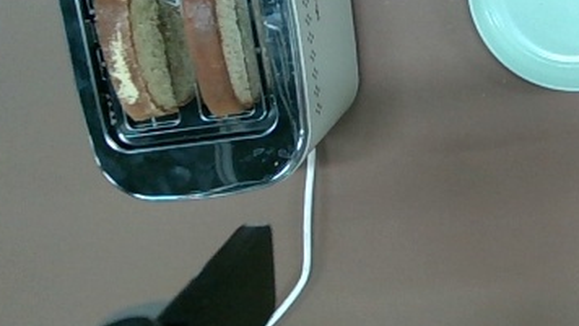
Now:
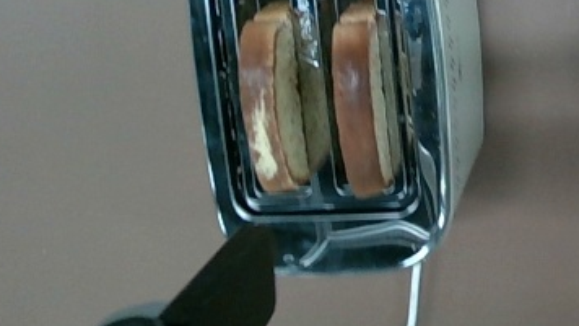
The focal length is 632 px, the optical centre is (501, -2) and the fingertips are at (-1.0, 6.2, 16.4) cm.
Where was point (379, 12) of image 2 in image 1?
out of view
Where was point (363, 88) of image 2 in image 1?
[211, 16]
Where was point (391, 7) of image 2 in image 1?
out of view
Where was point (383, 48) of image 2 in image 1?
out of view
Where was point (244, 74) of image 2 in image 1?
[101, 10]
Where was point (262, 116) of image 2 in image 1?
[119, 46]
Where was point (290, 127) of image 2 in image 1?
[151, 59]
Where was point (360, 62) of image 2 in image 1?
out of view
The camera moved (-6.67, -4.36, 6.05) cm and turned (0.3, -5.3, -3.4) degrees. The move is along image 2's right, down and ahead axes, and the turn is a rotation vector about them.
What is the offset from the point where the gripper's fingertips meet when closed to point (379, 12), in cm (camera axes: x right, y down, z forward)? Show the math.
In image 1: out of view, so can't triangulate
Depth by eye ≈ 36.6 cm
Right of the camera = (x - centre x) * depth / focal length = (379 - 501) * 36.6 / 632 = -7.1 cm
Down from the camera = (y - centre y) * depth / focal length = (12 - (-2)) * 36.6 / 632 = 0.8 cm
From the fingertips = (right, down, depth) - fingertips = (-7.1, 0.8, 36.6) - (-1.0, 6.2, 16.4) = (-6.1, -5.4, 20.2) cm
Between the fingers? no
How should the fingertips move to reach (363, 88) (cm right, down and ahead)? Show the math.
In image 1: (211, 16)
Lens distortion: small
Corrected for the turn = (211, 16) rotated by (-0.3, 5.3, 3.4) degrees = (278, 4)
Parallax in x = 278 - 363 = -85 px
Pixels from centre = 278 - 501 = -223 px
Depth = (focal length * move right - pixels from centre * move ahead) / parallax = (632 * (-6.67) - (-223) * 6.05) / (-85) = (-4215.44 - (-1349.15)) / (-85) = -2866.29 / (-85) = 33.7 cm
Right of the camera = (x - centre x) * depth / focal length = (363 - 501) * 33.7 / 632 = -7.4 cm
Down from the camera = (y - centre y) * depth / focal length = (88 - (-2)) * 33.7 / 632 = 4.8 cm
From the fingertips = (right, down, depth) - fingertips = (-7.4, 4.8, 33.7) - (-1.0, 6.2, 16.4) = (-6.4, -1.4, 17.3) cm
Between the fingers? no
